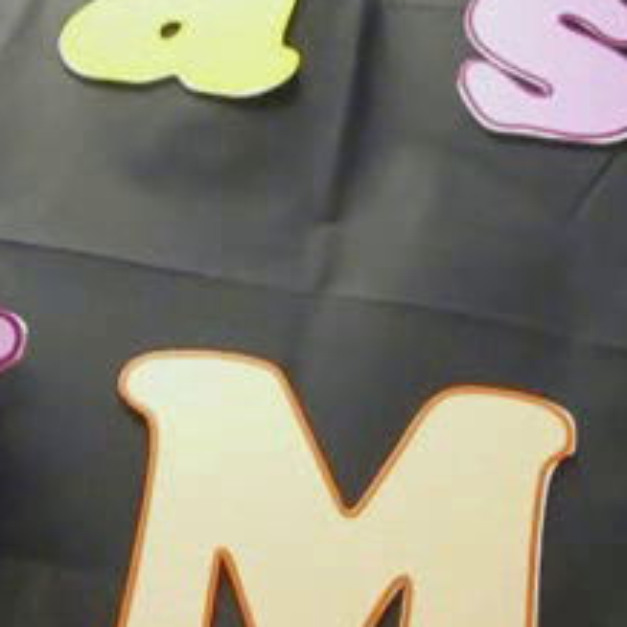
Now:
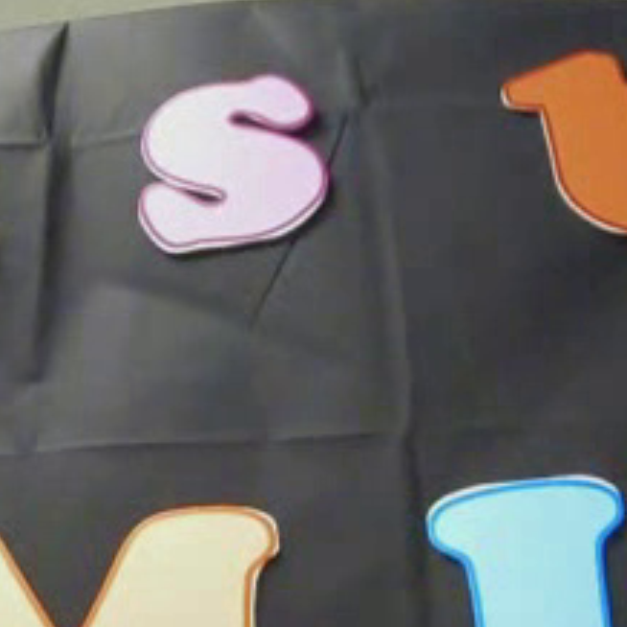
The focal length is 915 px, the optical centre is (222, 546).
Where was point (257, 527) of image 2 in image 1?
[556, 423]
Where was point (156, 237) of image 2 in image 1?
[476, 111]
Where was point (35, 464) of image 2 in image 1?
[325, 308]
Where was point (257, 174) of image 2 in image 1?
[585, 77]
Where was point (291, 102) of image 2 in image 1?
[624, 20]
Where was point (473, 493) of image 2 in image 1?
out of view
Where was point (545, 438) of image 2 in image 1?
out of view
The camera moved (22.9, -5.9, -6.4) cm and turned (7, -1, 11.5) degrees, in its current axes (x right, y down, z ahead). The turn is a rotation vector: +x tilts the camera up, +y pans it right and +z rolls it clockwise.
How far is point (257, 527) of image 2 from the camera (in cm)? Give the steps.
Same point in image 1: (556, 423)
Lens distortion: too large to triangulate
Depth by eye ~ 75.4 cm
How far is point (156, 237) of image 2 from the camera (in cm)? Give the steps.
Same point in image 1: (476, 111)
Lens distortion: too large to triangulate
Depth by eye ~ 84.7 cm
